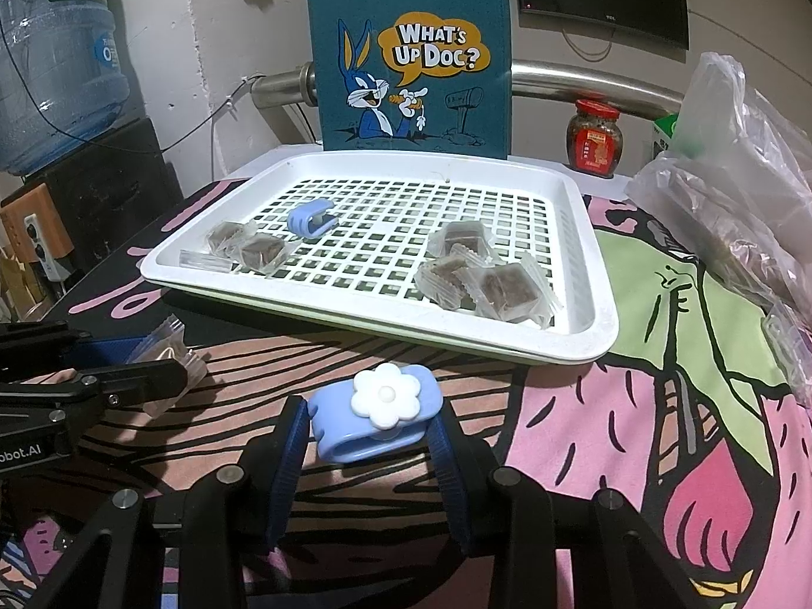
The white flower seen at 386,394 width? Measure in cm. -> Best guess: 1.9 cm.
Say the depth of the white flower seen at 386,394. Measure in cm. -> About 10.6 cm.
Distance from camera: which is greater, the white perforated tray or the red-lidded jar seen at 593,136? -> The red-lidded jar is the more distant one.
